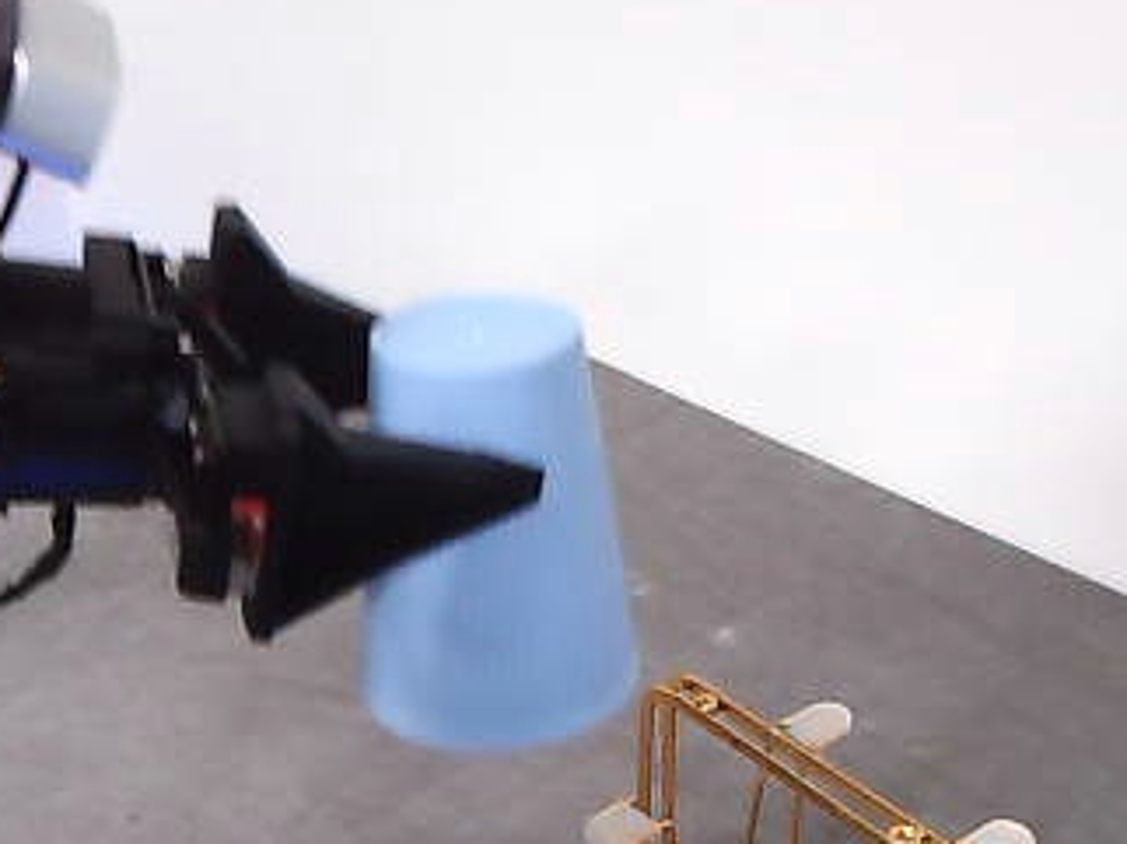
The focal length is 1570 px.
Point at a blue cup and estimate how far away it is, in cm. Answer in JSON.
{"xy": [498, 649], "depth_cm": 42.8}
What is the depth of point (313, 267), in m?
1.355
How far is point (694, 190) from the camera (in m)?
1.015
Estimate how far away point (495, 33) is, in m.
1.077
